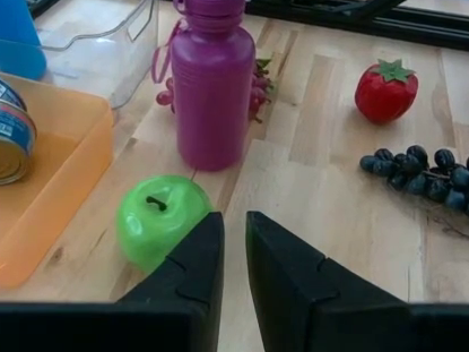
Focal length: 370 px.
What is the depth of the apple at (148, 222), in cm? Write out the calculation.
True size ≈ 7.4 cm
Edges: (123, 250), (190, 180)
Size in the image = √((190 − 123)² + (250 − 180)²) = 97 px
Distance = focal length × true size ÷ size in the image = 370 × 7.4 ÷ 97 = 28.2 cm
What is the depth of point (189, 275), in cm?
6.7
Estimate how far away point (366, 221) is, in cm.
34.7
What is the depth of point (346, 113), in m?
0.452
